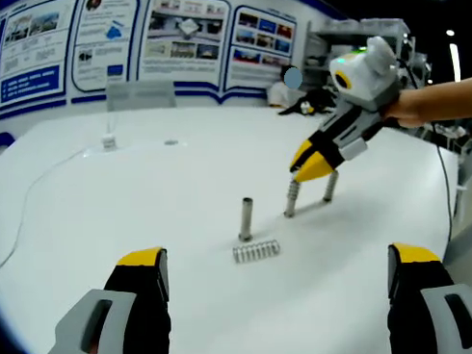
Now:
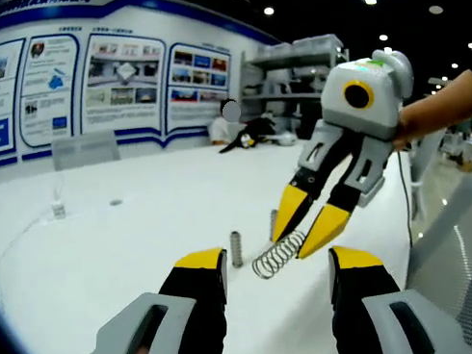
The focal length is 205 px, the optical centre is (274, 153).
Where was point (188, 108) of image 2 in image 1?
[249, 69]
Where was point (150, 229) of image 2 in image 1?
[202, 170]
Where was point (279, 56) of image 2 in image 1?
[346, 31]
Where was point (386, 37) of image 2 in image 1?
[453, 33]
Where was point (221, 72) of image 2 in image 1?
[285, 39]
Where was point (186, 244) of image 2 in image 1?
[237, 189]
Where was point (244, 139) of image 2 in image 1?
[304, 105]
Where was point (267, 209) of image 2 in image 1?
hidden
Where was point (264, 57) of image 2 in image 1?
[330, 30]
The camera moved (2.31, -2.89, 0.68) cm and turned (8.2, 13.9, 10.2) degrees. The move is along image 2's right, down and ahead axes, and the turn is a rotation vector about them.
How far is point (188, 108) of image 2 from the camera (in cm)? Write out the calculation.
Same point in image 1: (249, 69)
Lens distortion: too large to triangulate
Depth by eye ≈ 231.2 cm
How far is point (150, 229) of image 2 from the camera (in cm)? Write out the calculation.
Same point in image 1: (202, 170)
Lens distortion: too large to triangulate
Depth by eye ≈ 32.5 cm
